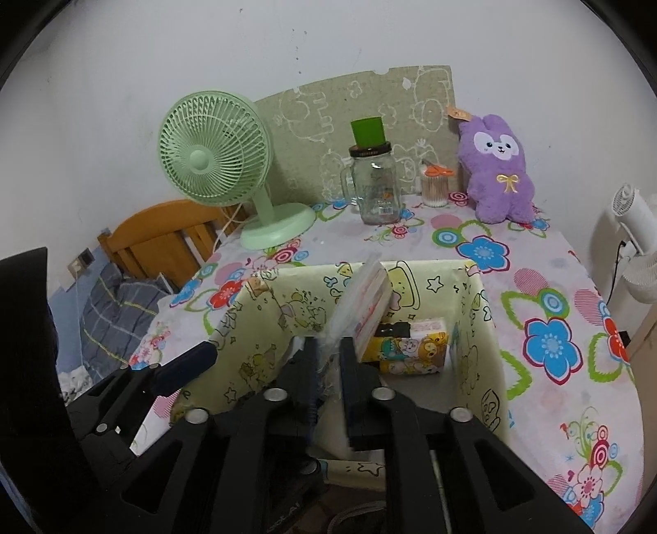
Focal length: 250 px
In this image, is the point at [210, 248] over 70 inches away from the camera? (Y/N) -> N.
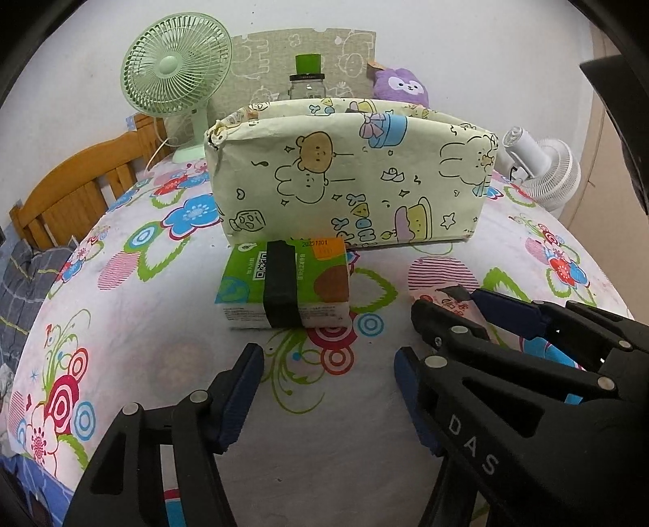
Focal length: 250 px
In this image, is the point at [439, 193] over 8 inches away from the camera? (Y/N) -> N.
